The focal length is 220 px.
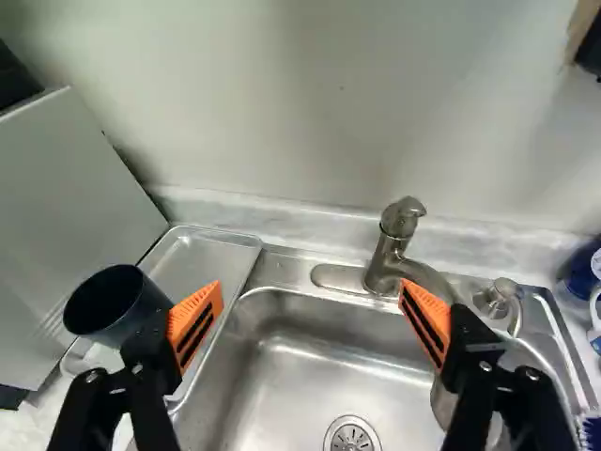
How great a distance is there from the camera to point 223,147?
16.23 inches

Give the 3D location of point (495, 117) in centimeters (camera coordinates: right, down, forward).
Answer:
(24.0, -15.1, 28.5)

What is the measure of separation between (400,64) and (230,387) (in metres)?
0.60

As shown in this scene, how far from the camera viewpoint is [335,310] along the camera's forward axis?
0.44 meters

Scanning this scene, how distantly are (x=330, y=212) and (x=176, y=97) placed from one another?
32.4 cm

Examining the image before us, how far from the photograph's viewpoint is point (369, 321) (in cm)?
44.0

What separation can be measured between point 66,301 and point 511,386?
0.53 metres

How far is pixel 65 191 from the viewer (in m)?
0.32

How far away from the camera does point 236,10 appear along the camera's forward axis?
263mm

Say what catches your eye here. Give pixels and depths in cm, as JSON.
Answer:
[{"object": "sink", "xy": [273, 352], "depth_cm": 54.0}, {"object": "tap", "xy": [384, 258], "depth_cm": 33.5}, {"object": "metal tray", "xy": [202, 255], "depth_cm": 50.7}]

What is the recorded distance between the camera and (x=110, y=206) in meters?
0.39

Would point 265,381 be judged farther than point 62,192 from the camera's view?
Yes

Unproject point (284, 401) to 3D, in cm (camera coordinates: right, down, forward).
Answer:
(-5.4, 36.3, 48.8)

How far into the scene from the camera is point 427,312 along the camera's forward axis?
0.450ft

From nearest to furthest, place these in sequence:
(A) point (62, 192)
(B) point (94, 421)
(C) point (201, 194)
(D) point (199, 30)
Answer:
1. (B) point (94, 421)
2. (D) point (199, 30)
3. (A) point (62, 192)
4. (C) point (201, 194)

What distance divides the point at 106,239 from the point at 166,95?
268 millimetres

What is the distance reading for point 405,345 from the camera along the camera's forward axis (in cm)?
46.2

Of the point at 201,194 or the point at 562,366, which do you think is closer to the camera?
the point at 562,366
